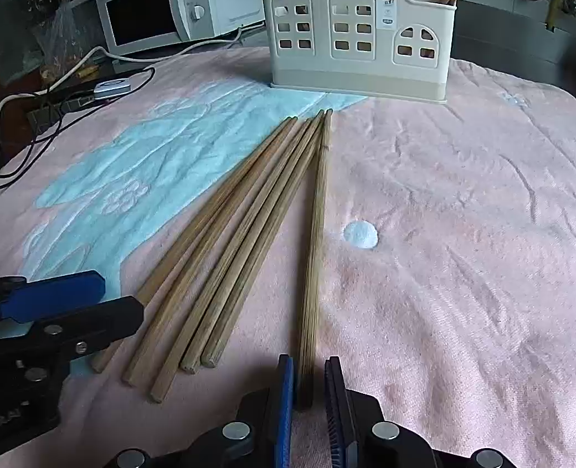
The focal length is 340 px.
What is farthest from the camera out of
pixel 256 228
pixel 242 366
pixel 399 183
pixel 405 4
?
pixel 405 4

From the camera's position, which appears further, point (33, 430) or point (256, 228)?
point (256, 228)

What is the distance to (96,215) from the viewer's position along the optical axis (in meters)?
0.224

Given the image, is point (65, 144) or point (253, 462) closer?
point (253, 462)

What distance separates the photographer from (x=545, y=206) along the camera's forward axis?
0.181m

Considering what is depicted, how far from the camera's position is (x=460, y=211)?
0.597 feet

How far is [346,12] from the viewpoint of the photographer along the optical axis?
0.278 m

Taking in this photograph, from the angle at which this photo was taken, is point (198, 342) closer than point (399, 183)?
Yes

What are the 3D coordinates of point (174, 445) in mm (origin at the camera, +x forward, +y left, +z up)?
(105, 44, -78)

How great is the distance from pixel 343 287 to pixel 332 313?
0.050ft

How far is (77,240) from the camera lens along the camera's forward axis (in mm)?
206

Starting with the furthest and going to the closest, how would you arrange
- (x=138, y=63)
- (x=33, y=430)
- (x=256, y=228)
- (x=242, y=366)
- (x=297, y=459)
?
(x=138, y=63)
(x=256, y=228)
(x=242, y=366)
(x=297, y=459)
(x=33, y=430)

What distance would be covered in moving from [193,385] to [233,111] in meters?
0.268

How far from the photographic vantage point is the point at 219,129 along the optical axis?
29.2cm

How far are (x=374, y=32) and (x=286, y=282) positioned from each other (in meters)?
0.266

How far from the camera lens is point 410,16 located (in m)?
0.260

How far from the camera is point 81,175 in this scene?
27.5cm

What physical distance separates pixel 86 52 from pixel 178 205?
1.204 m

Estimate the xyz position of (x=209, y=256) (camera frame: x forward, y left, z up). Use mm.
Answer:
(177, 42, -11)

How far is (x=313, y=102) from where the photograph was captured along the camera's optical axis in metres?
0.317

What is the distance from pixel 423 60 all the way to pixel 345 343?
289 millimetres

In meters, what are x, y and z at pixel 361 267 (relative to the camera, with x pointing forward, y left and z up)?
(0.160, -0.035, -0.016)

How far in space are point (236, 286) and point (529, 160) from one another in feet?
0.807
